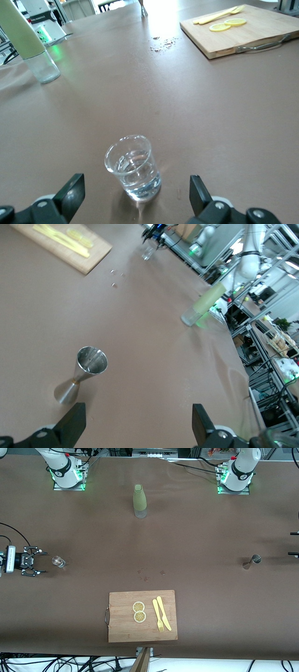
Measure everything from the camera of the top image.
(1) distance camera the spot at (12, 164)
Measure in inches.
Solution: Close to 11.9 in.
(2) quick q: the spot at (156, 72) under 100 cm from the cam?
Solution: Yes
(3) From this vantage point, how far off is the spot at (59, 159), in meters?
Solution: 0.284 m or so.
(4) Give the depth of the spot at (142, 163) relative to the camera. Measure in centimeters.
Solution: It's 21.0 cm away.
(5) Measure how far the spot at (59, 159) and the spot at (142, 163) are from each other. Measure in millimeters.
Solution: Approximately 154 mm.
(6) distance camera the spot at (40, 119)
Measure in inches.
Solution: Estimated at 15.6 in.
